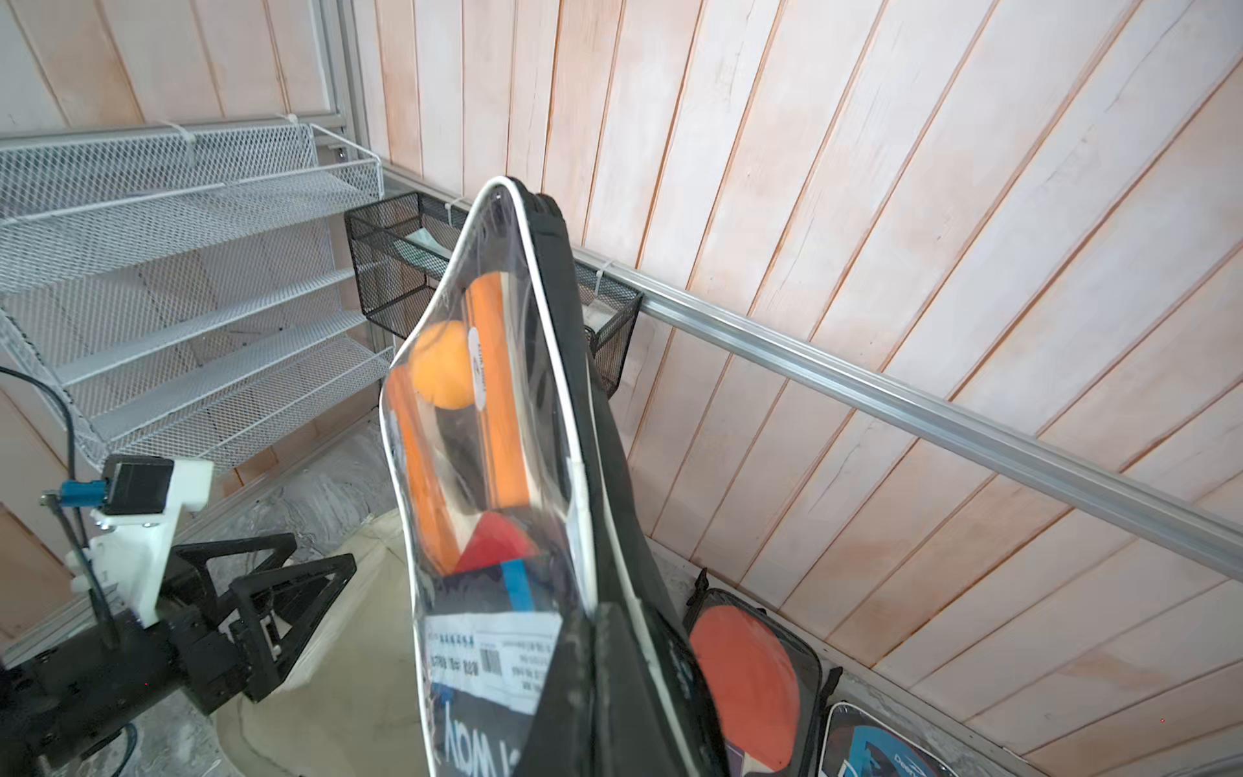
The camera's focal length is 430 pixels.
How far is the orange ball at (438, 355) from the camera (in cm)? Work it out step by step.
Real span ~ 3.2 cm
Edges: (435, 323), (445, 408)
Apparent span = sqrt((445 - 435)**2 + (408 - 323)**2) = 86 px
Distance = focal length * real span / apparent span = 430 * 3.2 / 86 = 16.0 cm
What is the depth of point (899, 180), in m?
0.362
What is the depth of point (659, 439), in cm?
62.5
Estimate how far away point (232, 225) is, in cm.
43.3
